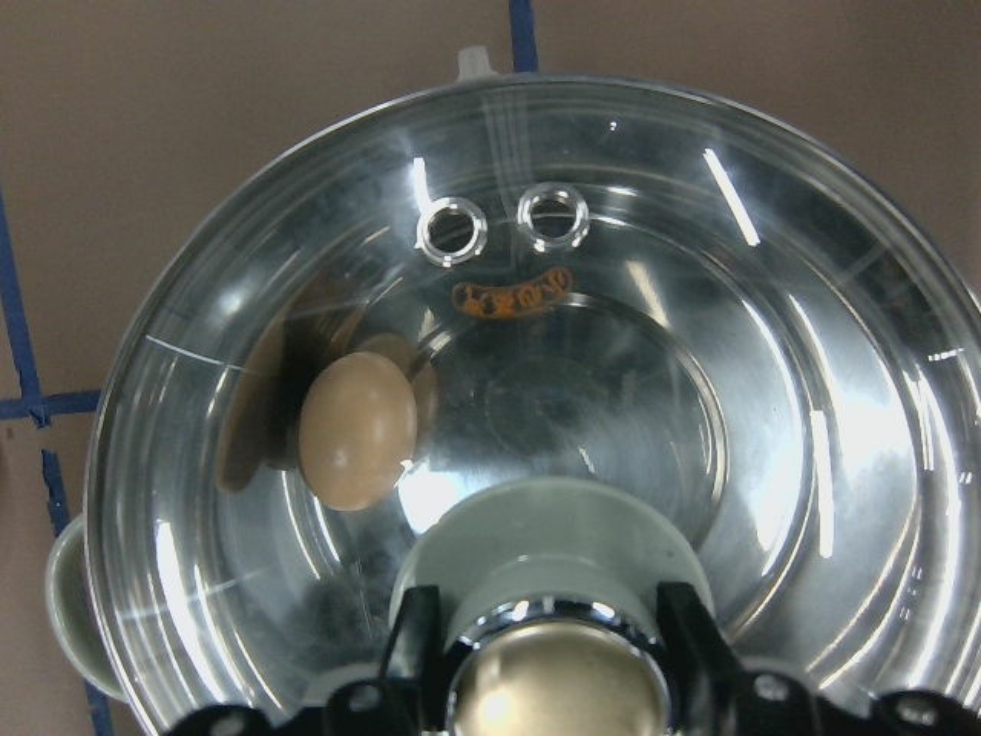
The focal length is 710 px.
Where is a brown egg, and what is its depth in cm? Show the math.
Pixel: (359, 405)
Edge pixels: (357, 353), (357, 508)
Size in the image = 508 - 353 = 155 px
Actual size ≈ 5.6 cm
Distance = focal length · actual size / size in the image = 710 · 5.6 / 155 = 25.7 cm
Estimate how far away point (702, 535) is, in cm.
28.2
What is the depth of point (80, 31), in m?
0.31
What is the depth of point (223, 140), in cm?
31.0
